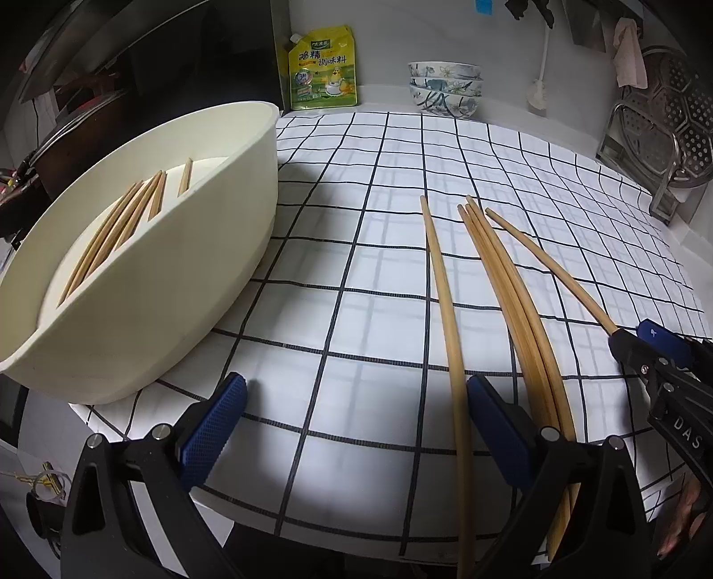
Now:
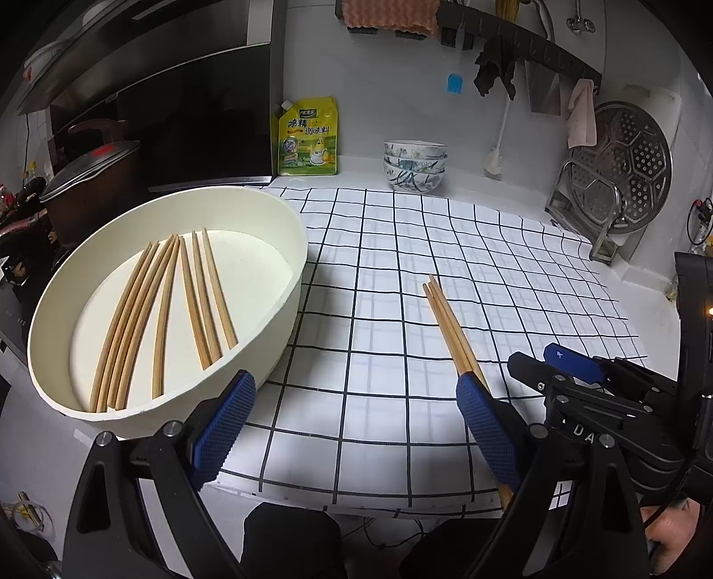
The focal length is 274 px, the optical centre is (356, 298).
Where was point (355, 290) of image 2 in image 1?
[363, 210]
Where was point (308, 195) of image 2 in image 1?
[319, 120]
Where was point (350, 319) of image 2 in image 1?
[350, 245]
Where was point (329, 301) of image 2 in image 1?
[325, 223]
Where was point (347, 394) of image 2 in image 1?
[328, 355]
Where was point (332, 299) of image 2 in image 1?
[328, 221]
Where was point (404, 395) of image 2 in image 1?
[421, 363]
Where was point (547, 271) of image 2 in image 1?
[610, 215]
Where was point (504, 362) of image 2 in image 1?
[572, 320]
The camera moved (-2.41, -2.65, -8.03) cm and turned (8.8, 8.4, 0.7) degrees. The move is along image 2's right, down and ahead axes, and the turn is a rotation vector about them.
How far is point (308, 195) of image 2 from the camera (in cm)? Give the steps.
Match in image 1: (319, 120)
Lens distortion: too large to triangulate
Depth ≈ 42.7 cm
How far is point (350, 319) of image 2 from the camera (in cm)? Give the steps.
Match in image 1: (350, 245)
Lens distortion: small
With the camera's turn undone = (350, 245) rotated by (-8.8, -8.4, -0.7) degrees = (309, 288)
Disparity in x = 309 - 350 = -41 px
Pixels from centre = 309 - 356 = -47 px
Depth = (focal length * move right - pixels from centre * move ahead) / disparity = (274 * (-2.41) - (-47) * (-8.03)) / (-41) = (-660.34 - 377.41) / (-41) = -1037.75 / (-41) = 25.3 cm
